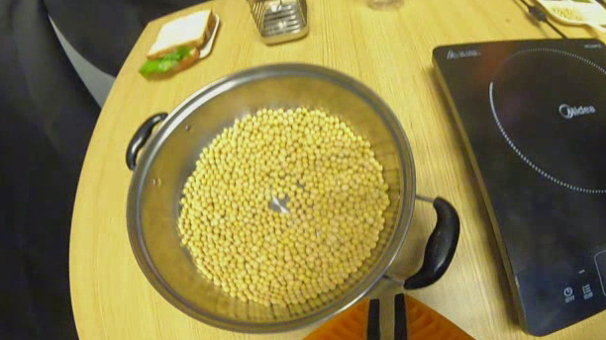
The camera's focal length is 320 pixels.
Report the depth value at the spot at pixel (531, 317).
Answer:
158 millimeters.
Looking at this photo, what's the depth of the black induction cooktop at pixel (570, 176)?
Answer:
190 millimeters.
does the camera sit more than 100 millimeters from the steel pot at pixel (169, 186)
Answer:
Yes.
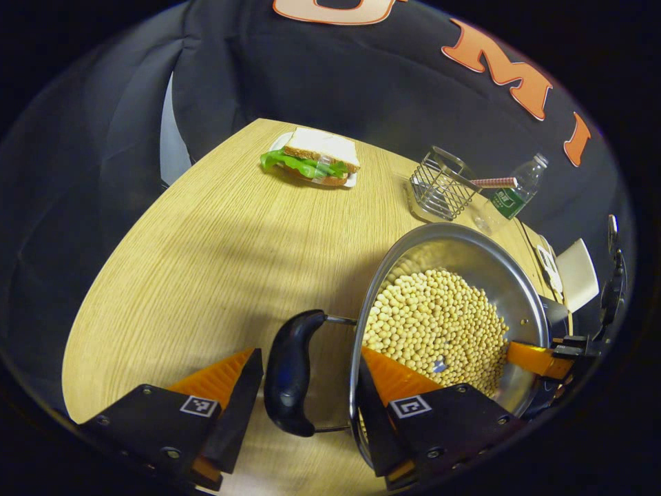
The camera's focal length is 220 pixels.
Report the depth value at the pot at pixel (452, 241).
Answer:
193 millimeters.
Looking at this photo, what's the depth of the soybeans at pixel (438, 324)?
Answer:
197 millimeters.
does the camera sit more than 100 millimeters from the table at pixel (190, 275)
Answer:
Yes.
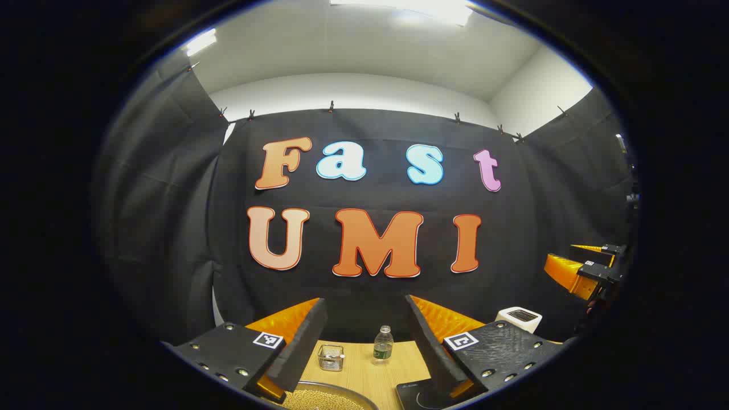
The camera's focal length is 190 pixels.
Report the depth value at the spot at pixel (509, 254).
Answer:
504 millimeters.
Looking at this photo, what's the depth of the spot at pixel (414, 136)?
Answer:
714 millimeters.
does the camera sit more than 1000 millimeters from the spot at pixel (397, 257)
Answer:
No.
